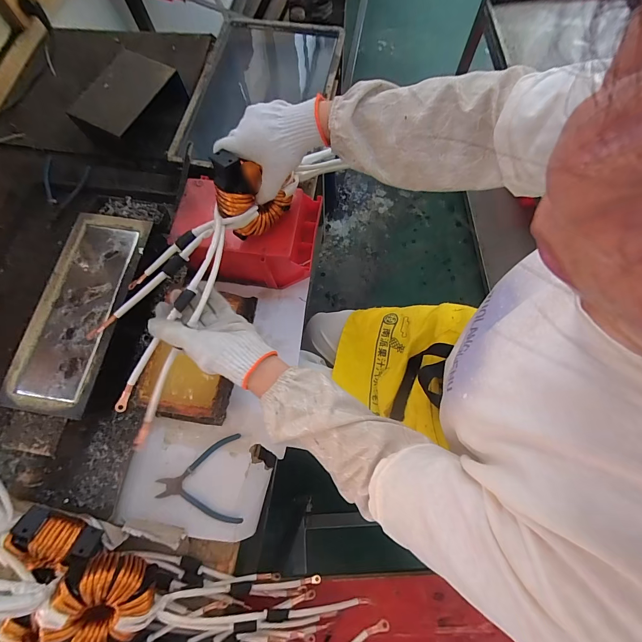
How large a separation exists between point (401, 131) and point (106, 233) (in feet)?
1.695

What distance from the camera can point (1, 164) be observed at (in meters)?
0.749

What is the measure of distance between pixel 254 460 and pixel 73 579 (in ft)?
0.835

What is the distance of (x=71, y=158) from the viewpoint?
0.738 metres

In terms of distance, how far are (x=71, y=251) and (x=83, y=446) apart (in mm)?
332

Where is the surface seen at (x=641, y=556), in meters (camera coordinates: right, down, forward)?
(0.125, 0.092, 0.124)

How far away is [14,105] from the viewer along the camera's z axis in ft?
2.649

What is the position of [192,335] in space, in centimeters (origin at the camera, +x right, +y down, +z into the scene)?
(-15.1, 1.7, 37.3)

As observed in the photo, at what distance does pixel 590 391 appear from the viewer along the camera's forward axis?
0.176 m

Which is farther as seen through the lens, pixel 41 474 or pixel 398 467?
pixel 41 474

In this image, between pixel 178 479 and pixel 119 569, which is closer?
pixel 119 569

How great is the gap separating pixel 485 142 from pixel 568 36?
4.540 feet

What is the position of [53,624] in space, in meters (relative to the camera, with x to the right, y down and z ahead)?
(-0.317, 0.360, 0.378)

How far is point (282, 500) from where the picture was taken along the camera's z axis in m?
1.094

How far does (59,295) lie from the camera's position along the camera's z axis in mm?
536

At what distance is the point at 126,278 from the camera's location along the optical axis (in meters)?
0.529

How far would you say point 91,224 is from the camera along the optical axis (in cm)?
57.0

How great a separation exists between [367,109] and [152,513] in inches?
25.18

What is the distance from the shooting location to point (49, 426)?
1.567 ft

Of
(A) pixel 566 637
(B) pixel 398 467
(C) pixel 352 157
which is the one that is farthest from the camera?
(C) pixel 352 157

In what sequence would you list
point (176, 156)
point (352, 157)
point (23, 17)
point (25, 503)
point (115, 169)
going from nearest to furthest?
point (352, 157) < point (25, 503) < point (176, 156) < point (115, 169) < point (23, 17)

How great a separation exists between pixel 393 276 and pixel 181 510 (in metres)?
1.243

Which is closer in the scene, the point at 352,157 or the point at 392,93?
the point at 392,93
